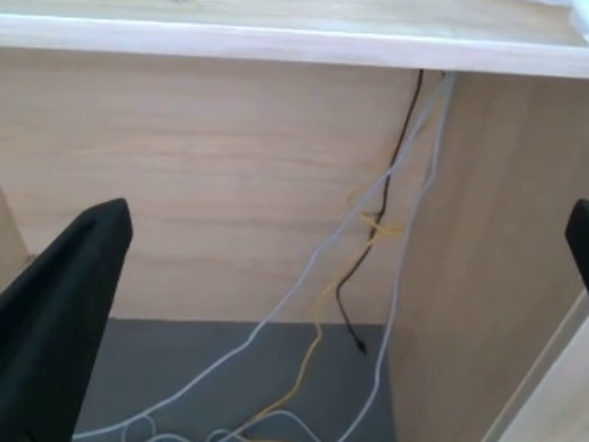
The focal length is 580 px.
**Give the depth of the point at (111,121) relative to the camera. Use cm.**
94.5cm

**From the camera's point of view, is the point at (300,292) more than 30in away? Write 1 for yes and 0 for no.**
1

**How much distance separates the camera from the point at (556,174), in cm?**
54.9cm

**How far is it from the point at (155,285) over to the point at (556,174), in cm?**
88.2cm

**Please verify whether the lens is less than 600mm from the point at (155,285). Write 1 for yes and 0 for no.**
0

